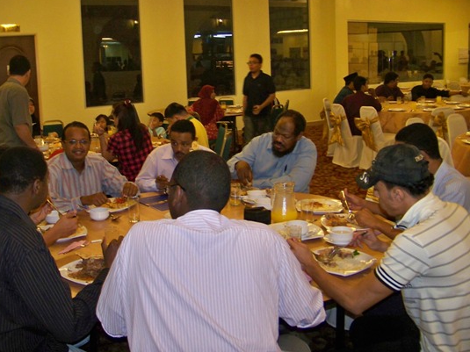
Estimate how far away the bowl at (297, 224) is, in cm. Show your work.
Edge pixels: (286, 222), (307, 234)
Actual size ≈ 10.6 cm
Apparent size = √((307 − 286)² + (234 − 222)²) = 24 px
Focal length ≈ 540 px
Depth = focal length × actual size / apparent size = 540 × 10.6 / 24 = 238.5 cm
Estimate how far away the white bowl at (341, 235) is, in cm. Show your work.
Edge pixels: (326, 236), (353, 236)
Actual size ≈ 11.8 cm
Apparent size = 353 − 326 = 27 px
Depth = focal length × actual size / apparent size = 540 × 11.8 / 27 = 236.0 cm
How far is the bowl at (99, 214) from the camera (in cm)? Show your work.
Edge pixels: (89, 213), (109, 213)
Actual size ≈ 11.3 cm
Apparent size = 109 − 89 = 20 px
Depth = focal length × actual size / apparent size = 540 × 11.3 / 20 = 305.1 cm
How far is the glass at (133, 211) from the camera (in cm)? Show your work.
Edge pixels: (133, 196), (134, 223)
Actual size ≈ 13.9 cm
Apparent size = √((134 − 133)² + (223 − 196)²) = 27 px
Depth = focal length × actual size / apparent size = 540 × 13.9 / 27 = 278.0 cm
